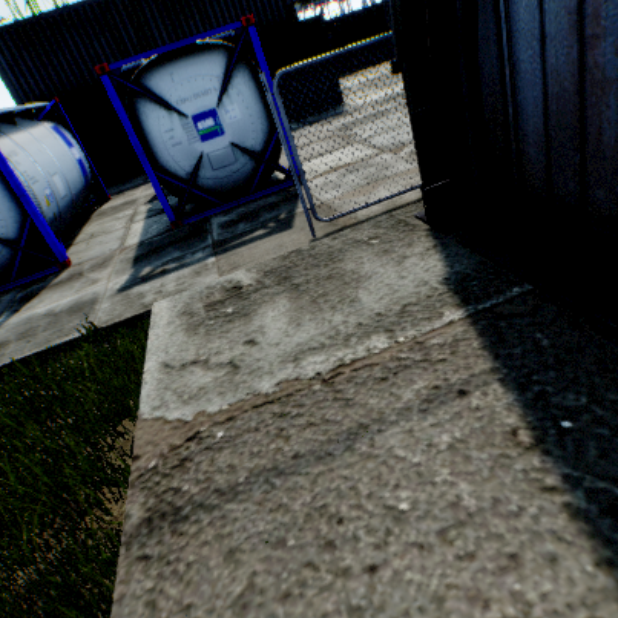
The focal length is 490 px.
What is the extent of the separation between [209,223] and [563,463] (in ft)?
29.3

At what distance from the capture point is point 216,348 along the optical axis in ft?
13.9

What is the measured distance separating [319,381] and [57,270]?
8964 millimetres

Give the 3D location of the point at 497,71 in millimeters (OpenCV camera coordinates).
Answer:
(1419, -1752, 3765)

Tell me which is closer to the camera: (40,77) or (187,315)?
(187,315)

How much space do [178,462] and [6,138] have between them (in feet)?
34.5

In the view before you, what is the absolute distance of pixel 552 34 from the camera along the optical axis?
3.09 meters

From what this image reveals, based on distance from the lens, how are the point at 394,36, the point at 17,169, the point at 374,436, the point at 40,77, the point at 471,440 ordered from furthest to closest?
the point at 40,77 → the point at 17,169 → the point at 394,36 → the point at 374,436 → the point at 471,440

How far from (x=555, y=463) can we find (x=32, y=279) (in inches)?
425

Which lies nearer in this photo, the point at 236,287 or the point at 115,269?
the point at 236,287

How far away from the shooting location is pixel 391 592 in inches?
74.2

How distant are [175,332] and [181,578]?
2.82m

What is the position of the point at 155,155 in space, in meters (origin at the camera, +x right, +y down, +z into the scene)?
(-2.99, -2.97, 10.28)

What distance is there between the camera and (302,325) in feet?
13.5

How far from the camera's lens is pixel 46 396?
17.9ft

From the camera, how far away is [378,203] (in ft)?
24.7

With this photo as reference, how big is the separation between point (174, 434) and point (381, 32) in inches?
1368

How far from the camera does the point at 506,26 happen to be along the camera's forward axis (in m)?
3.50

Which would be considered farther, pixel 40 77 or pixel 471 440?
pixel 40 77

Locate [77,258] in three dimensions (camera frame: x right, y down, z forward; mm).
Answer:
(-4894, -1011, 10964)

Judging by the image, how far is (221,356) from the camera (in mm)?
4094

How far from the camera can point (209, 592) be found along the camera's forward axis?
2.16 m

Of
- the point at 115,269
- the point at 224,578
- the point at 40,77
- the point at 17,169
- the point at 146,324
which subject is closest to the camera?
the point at 224,578
